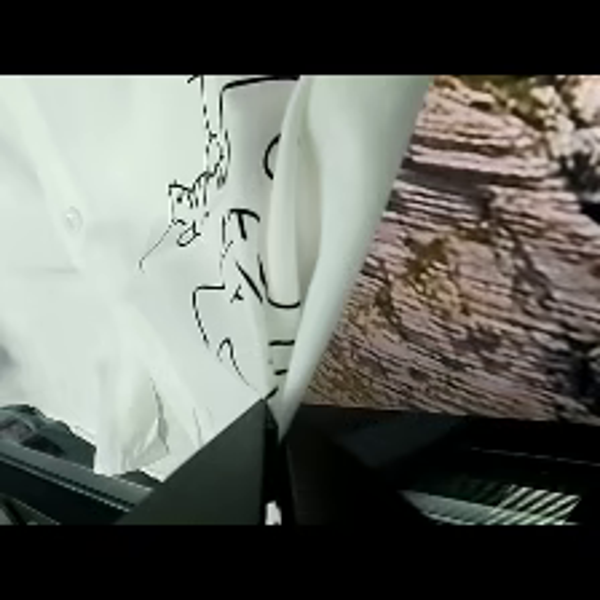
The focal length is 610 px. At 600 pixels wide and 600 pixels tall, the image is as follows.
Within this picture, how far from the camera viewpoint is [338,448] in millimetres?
157

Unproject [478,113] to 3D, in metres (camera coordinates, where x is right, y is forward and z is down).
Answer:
(0.059, 0.167, -0.060)

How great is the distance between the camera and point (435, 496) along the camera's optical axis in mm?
246

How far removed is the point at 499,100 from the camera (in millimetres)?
163

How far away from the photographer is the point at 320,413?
0.884ft

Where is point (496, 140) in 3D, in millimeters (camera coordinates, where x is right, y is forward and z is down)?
(64, 167, -52)

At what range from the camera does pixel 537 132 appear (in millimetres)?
160

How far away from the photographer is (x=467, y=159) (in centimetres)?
17.5

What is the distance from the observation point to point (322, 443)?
16.2 cm

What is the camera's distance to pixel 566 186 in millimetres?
162

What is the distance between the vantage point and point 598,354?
0.177 meters
